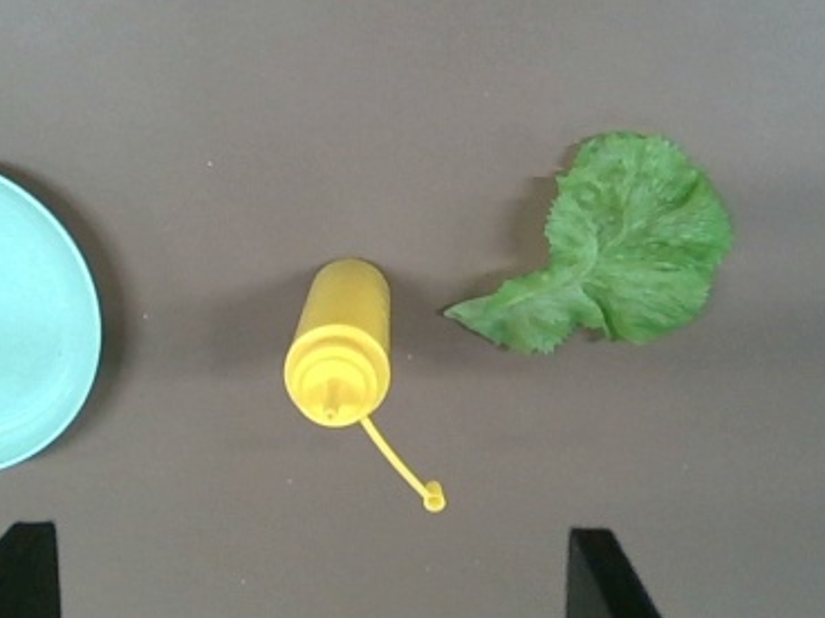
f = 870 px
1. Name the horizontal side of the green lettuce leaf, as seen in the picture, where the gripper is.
Left
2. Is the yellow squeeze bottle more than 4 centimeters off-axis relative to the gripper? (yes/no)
No
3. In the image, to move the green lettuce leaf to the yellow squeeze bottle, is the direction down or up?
Down
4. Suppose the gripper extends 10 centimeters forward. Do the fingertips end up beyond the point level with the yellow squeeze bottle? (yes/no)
No
